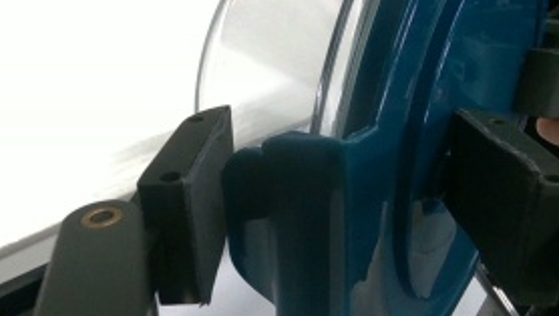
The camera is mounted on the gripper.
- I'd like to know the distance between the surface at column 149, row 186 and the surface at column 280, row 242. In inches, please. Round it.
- ~1 in
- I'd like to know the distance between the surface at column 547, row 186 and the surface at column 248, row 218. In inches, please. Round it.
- ~2 in
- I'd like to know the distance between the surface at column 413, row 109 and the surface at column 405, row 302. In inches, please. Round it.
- ~2 in
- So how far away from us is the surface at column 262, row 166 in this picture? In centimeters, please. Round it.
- ~9 cm
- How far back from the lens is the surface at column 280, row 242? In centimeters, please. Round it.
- ~9 cm
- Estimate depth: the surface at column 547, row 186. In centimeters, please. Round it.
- ~7 cm
